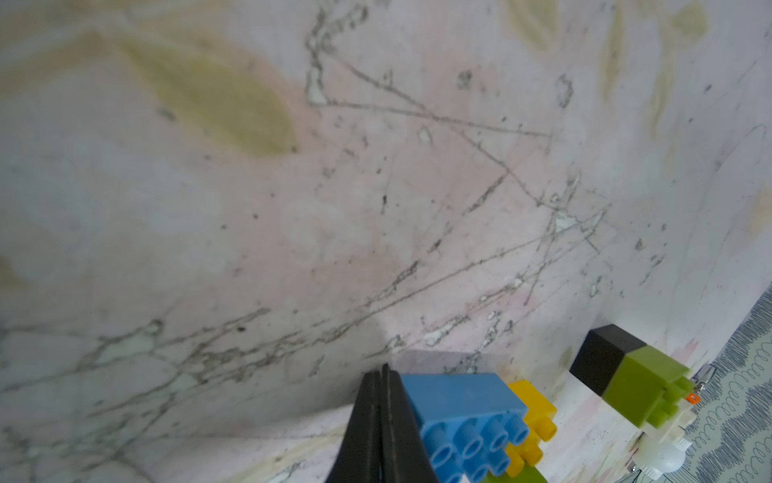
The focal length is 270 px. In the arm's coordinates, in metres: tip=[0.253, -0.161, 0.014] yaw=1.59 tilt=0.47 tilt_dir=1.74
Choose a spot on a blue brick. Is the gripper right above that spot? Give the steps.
Blue brick: pixel (470, 411)
Going straight down, the gripper lands at: (377, 383)
Gap right in the image ~ 0.027 m
Gap up in the image ~ -0.008 m
Image right, in the arm's axes = (cos(yaw), sin(yaw)) = (cos(1.59), sin(1.59)) = (-0.019, 1.000)
Image up, in the arm's axes = (-sin(yaw), cos(yaw)) = (-1.000, -0.019)
Move = gap right * image right + gap up * image up = 0.027 * (-0.019, 1.000) + (-0.008) * (-1.000, -0.019) = (0.007, 0.027) m
New position = tip + move = (0.253, -0.161) + (0.007, 0.027) = (0.260, -0.134) m
Distance to move = sqrt(0.007**2 + 0.027**2) = 0.028 m
Lined up (within 0.02 m)? 0.028 >= 0.02, so no
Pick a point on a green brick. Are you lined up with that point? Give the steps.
Green brick: pixel (647, 386)
Going straight down, the gripper lands at: (377, 383)
Gap right in the image ~ 0.141 m
Gap up in the image ~ -0.042 m
Image right, in the arm's axes = (cos(yaw), sin(yaw)) = (cos(1.59), sin(1.59)) = (-0.019, 1.000)
Image up, in the arm's axes = (-sin(yaw), cos(yaw)) = (-1.000, -0.019)
Move = gap right * image right + gap up * image up = 0.141 * (-0.019, 1.000) + (-0.042) * (-1.000, -0.019) = (0.039, 0.142) m
New position = tip + move = (0.253, -0.161) + (0.039, 0.142) = (0.292, -0.019) m
Distance to move = sqrt(0.039**2 + 0.142**2) = 0.147 m
Lined up (within 0.02 m)? 0.147 >= 0.02, so no
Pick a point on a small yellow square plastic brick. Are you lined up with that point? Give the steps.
Small yellow square plastic brick: pixel (526, 453)
Going straight down, the gripper lands at: (377, 383)
Gap right in the image ~ 0.067 m
Gap up in the image ~ -0.056 m
Image right, in the arm's axes = (cos(yaw), sin(yaw)) = (cos(1.59), sin(1.59)) = (-0.019, 1.000)
Image up, in the arm's axes = (-sin(yaw), cos(yaw)) = (-1.000, -0.019)
Move = gap right * image right + gap up * image up = 0.067 * (-0.019, 1.000) + (-0.056) * (-1.000, -0.019) = (0.055, 0.068) m
New position = tip + move = (0.253, -0.161) + (0.055, 0.068) = (0.308, -0.093) m
Distance to move = sqrt(0.055**2 + 0.068**2) = 0.087 m
Lined up (within 0.02 m)? 0.087 >= 0.02, so no
